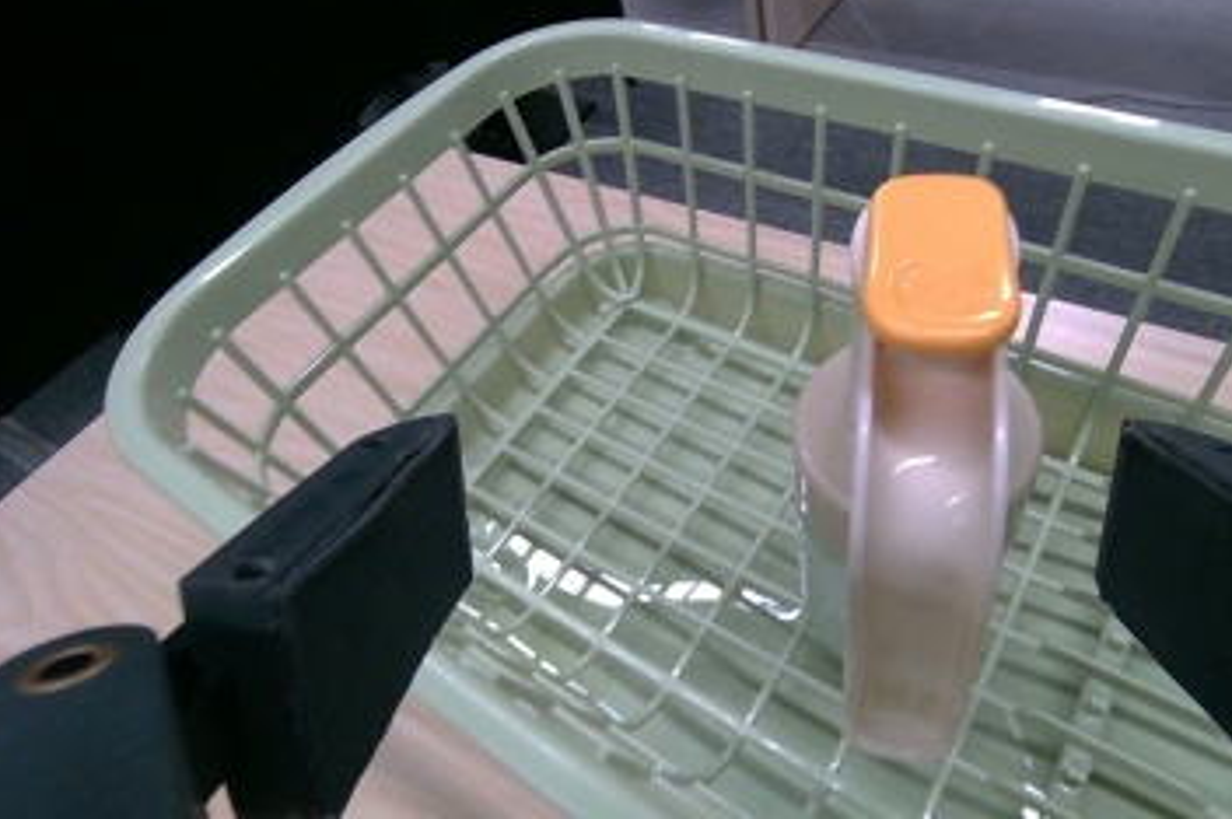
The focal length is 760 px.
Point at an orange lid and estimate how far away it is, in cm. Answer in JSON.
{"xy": [939, 253], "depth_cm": 12.9}
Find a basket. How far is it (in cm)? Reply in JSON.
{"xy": [582, 288], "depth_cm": 36.2}
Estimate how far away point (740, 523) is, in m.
0.296
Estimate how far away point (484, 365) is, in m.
0.329
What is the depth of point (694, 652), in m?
0.267
